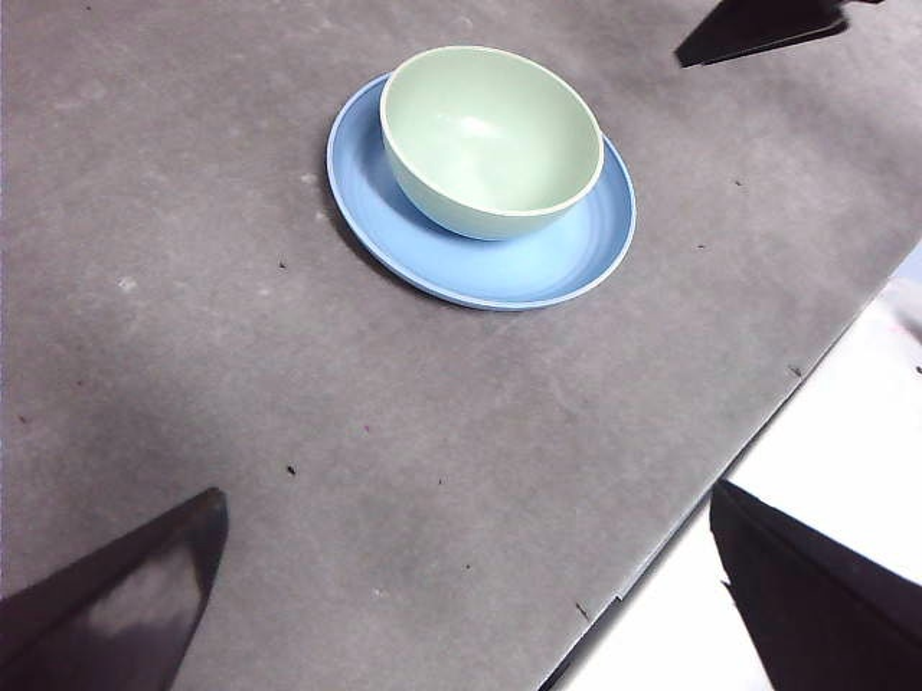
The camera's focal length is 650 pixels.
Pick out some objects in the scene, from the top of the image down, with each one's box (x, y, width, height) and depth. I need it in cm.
- light green bowl: [380, 46, 224, 193], 45.4 cm
- blue plate: [327, 75, 308, 236], 42.5 cm

